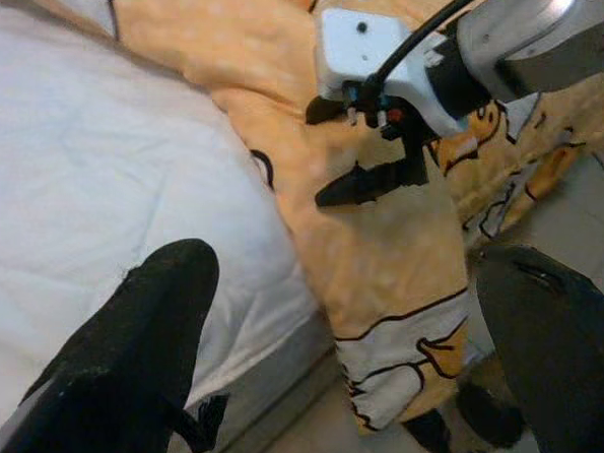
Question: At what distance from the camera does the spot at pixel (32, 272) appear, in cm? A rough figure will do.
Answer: 29 centimeters.

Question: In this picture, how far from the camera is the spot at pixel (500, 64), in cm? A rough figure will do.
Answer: 21 centimeters.

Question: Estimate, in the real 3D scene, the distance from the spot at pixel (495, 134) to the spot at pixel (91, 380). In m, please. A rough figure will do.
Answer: 0.49 meters.

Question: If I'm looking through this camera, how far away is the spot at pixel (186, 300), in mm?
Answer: 81 millimeters.

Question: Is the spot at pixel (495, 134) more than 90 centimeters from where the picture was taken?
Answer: No.

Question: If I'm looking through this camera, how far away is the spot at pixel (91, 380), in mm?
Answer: 57 millimeters.

